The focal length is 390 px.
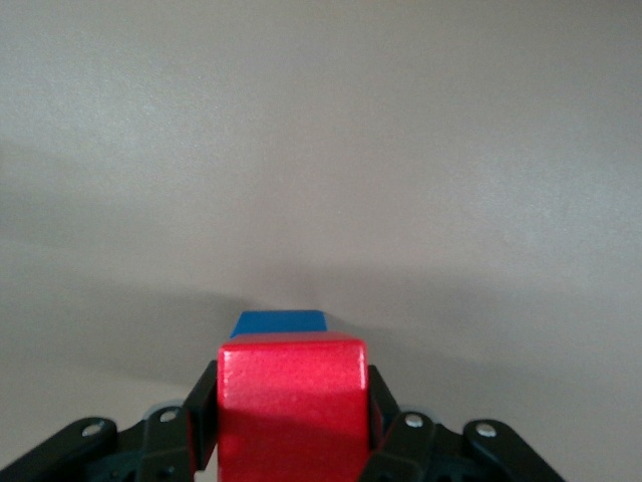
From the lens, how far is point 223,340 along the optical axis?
0.235 metres

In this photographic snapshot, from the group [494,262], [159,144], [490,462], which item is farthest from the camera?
[494,262]

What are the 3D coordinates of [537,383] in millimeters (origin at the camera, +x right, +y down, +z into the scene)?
(140, 92, 252)

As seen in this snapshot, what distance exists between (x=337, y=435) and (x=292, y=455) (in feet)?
0.054

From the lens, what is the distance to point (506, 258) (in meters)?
0.242

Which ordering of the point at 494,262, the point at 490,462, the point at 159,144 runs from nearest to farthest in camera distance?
the point at 490,462, the point at 159,144, the point at 494,262

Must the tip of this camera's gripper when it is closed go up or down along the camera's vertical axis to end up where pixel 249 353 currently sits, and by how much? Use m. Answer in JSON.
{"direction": "up", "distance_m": 0.021}

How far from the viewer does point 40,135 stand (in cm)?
21.6

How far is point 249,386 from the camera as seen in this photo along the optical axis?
132 millimetres

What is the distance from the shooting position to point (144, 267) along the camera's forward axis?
0.228m

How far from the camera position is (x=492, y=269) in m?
0.242

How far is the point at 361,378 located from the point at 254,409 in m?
0.038

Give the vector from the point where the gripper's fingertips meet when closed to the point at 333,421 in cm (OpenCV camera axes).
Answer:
(1.4, 0.1, -3.2)

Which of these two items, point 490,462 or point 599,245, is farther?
point 599,245

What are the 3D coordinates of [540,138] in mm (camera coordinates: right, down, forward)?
(133, -64, 236)

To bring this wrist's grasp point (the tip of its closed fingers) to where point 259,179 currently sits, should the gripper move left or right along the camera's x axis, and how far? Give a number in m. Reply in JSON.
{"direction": "left", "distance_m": 0.027}

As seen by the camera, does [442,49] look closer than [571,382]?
Yes

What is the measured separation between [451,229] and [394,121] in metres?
0.074

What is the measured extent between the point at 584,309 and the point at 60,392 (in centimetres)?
33.2

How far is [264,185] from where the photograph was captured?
8.96 inches

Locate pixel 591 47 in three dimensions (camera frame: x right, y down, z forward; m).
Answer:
(0.161, -0.117, 0.232)

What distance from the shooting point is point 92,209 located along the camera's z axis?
223 millimetres

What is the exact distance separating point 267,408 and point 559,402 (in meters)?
0.220

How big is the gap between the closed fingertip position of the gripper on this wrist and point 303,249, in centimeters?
8.9

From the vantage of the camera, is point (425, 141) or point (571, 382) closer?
point (425, 141)

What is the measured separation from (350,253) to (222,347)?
0.116 m

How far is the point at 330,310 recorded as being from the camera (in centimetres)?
23.8
